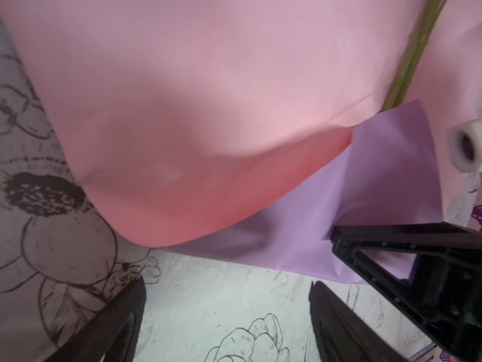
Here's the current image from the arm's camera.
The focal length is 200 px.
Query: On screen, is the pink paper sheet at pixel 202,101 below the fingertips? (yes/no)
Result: no
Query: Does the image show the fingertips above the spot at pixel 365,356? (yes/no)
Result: yes
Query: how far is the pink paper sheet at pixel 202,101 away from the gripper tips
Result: 8.5 cm
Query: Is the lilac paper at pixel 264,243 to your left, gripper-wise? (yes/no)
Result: no
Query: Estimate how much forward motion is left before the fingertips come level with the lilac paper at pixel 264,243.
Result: 4.1 cm
